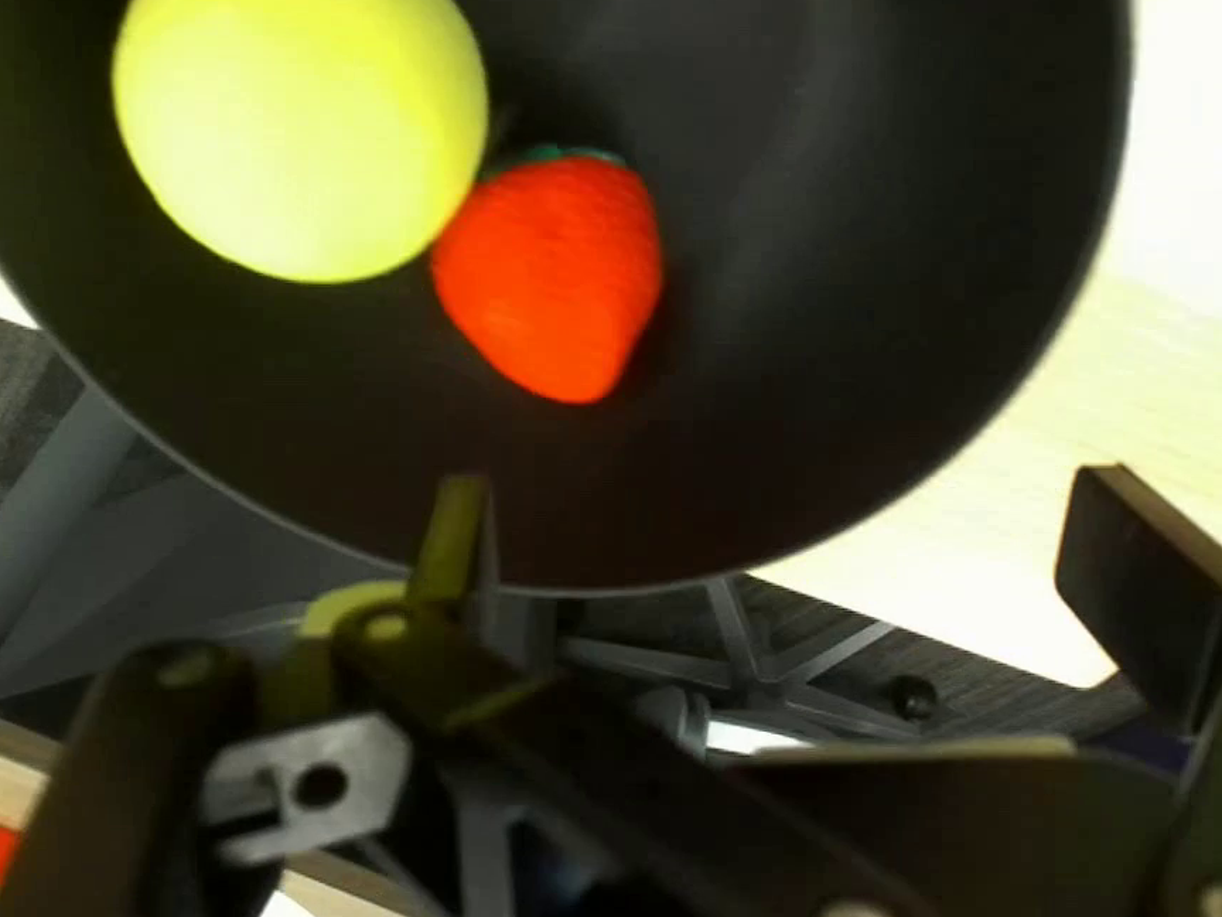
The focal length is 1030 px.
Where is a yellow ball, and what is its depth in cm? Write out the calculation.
Pixel: (294, 82)
Opposite edges: (119, 124), (485, 124)
Size in pixels = 485 - 119 = 366 px
Physical size: about 5.8 cm
Depth = focal length * physical size / size in pixels = 1030 * 5.8 / 366 = 16.3 cm
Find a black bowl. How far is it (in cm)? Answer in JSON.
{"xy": [860, 113], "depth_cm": 19.1}
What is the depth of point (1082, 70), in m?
0.146
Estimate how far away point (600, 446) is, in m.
0.230
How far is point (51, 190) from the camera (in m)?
0.191
